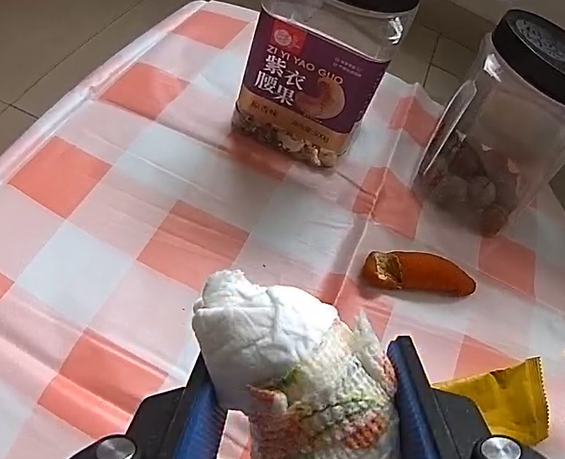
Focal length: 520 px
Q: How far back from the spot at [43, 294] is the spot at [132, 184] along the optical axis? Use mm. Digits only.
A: 64
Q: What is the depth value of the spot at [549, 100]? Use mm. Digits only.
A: 304
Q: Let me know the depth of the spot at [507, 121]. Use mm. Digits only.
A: 330
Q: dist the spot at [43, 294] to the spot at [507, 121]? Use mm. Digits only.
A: 326
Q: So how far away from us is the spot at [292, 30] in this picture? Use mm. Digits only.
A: 316
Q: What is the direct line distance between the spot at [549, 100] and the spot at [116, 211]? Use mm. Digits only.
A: 301
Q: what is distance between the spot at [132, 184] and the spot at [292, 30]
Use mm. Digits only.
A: 152
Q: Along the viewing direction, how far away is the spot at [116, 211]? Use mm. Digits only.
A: 337
